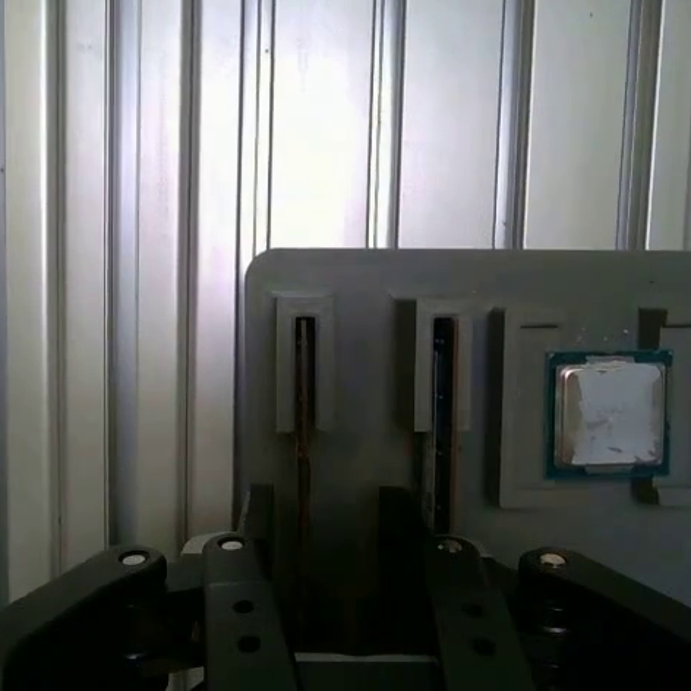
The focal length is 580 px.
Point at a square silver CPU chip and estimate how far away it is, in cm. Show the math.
Pixel: (609, 426)
Edge pixels: (609, 356), (609, 473)
Size in the image = 473 - 356 = 117 px
Real size: about 3.4 cm
Distance = focal length * real size / size in the image = 580 * 3.4 / 117 = 16.9 cm
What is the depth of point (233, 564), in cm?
10.5
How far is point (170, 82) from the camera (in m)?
0.17
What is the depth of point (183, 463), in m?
0.18
